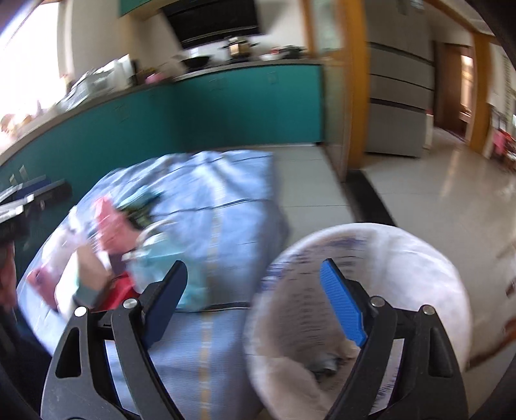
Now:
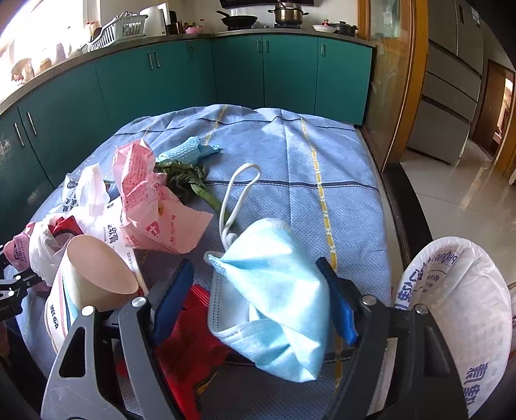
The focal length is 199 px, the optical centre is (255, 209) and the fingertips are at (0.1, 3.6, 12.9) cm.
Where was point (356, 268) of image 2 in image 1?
[226, 255]
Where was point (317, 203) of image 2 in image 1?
[211, 219]
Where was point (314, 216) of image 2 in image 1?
[207, 228]
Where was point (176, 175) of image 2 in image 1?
[132, 212]
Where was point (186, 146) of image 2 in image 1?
[137, 194]
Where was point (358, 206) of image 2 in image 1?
[242, 216]
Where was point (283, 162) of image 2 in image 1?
[198, 195]
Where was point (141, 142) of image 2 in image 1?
[108, 196]
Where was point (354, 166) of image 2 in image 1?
[252, 186]
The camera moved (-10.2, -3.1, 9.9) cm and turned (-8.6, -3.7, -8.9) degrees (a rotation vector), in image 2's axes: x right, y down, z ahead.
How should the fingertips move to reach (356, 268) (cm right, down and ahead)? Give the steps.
In image 1: (226, 255)
Lens distortion: too large to triangulate
Depth by eye ≈ 13.7 cm
Right of the camera ≈ 7.9 cm
Down from the camera ≈ 4.6 cm
From the fingertips = (right, down, depth) - fingertips = (7.9, 4.6, 13.7) - (0.1, 3.6, 12.9) = (7.8, 1.0, 0.8) cm
Between the fingers? no
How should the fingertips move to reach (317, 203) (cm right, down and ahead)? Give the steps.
In image 1: (211, 219)
Lens distortion: small
With the camera's turn undone = (211, 219) rotated by (8.6, 3.7, 8.9) degrees = (225, 183)
Disparity in x = 225 - 317 = -92 px
Pixels from centre = 225 - 255 = -30 px
Depth = (focal length × move right - pixels from centre × move ahead) / disparity = (199 × (-10.2) - (-30) × 9.9) / (-92) = (-2029.8 - (-297)) / (-92) = -1732.8 / (-92) = 18.8 cm
Right of the camera = (x - centre x) × depth / focal length = (317 - 255) × 18.8 / 199 = 5.9 cm
Down from the camera = (y - centre y) × depth / focal length = (203 - 209) × 18.8 / 199 = -0.6 cm
From the fingertips = (right, down, depth) - fingertips = (5.9, -0.6, 18.8) - (0.1, 3.6, 12.9) = (5.8, -4.2, 5.9) cm
Between the fingers? no
